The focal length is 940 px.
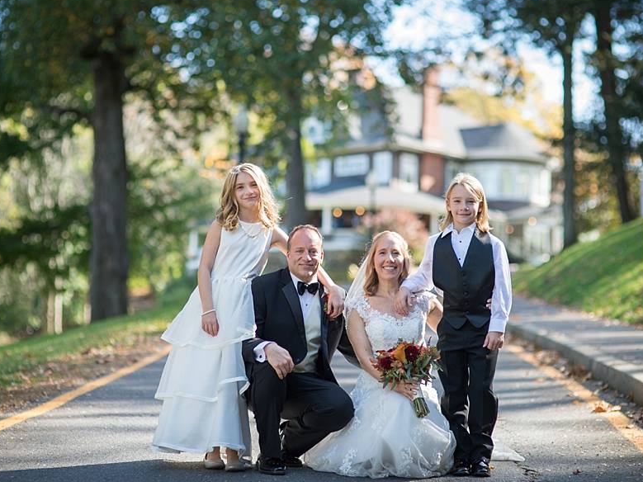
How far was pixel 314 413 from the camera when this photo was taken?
19.8 ft

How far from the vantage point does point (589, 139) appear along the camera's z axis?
32.1 meters

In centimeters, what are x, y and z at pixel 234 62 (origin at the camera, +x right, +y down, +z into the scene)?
(-170, -351, 1850)

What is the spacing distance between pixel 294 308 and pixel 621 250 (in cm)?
1749

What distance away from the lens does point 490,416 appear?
6.04 metres

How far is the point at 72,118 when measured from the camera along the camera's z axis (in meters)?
23.3

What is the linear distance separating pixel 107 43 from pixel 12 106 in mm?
5235

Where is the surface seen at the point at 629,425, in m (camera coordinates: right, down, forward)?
(2.47, 1.48, 7.61)

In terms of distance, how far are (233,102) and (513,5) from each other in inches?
494

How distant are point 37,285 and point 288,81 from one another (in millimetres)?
18992

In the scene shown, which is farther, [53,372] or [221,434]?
[53,372]

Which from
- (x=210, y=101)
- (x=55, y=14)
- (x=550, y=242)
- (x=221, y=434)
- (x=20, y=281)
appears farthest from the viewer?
(x=550, y=242)

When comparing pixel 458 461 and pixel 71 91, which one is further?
pixel 71 91

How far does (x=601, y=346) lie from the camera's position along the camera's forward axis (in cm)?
1157

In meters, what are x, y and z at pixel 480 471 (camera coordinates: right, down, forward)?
(0.99, 1.43, 5.85)

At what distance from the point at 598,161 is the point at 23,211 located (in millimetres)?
21904

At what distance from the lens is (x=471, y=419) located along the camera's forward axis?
237 inches

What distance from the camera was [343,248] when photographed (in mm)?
44047

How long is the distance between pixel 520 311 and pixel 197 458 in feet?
43.4

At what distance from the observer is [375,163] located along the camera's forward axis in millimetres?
52897

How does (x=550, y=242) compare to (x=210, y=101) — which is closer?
(x=210, y=101)

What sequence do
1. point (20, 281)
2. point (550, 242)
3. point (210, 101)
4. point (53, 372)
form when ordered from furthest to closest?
point (550, 242) → point (20, 281) → point (210, 101) → point (53, 372)

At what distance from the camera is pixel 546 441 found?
23.1ft
